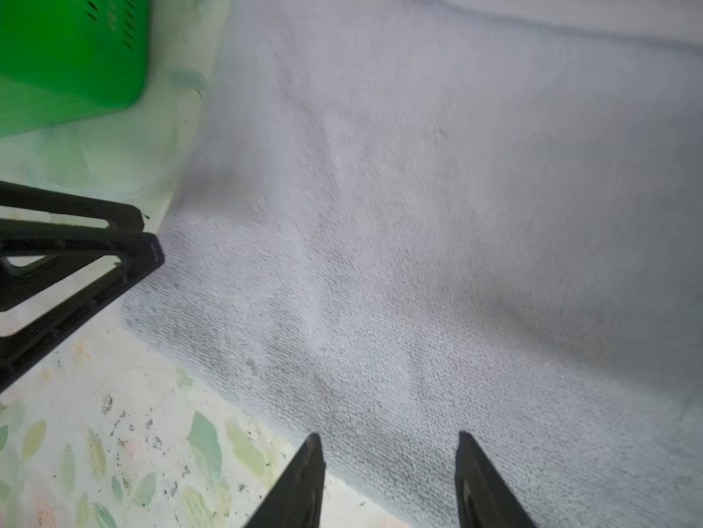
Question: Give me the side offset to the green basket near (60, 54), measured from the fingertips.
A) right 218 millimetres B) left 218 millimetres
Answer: B

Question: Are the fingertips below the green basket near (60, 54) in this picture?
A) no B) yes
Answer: B

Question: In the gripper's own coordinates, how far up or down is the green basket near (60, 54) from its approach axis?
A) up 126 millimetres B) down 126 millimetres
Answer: A

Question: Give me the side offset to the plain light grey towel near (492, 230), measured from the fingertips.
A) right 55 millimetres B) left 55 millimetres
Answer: A

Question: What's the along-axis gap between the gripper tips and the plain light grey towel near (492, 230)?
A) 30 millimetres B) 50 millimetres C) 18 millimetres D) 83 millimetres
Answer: D

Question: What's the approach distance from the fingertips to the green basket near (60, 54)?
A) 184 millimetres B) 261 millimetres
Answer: A

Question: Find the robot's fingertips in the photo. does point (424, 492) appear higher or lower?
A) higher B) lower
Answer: B

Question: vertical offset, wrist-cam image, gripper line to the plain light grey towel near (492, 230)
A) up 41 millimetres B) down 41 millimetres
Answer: A

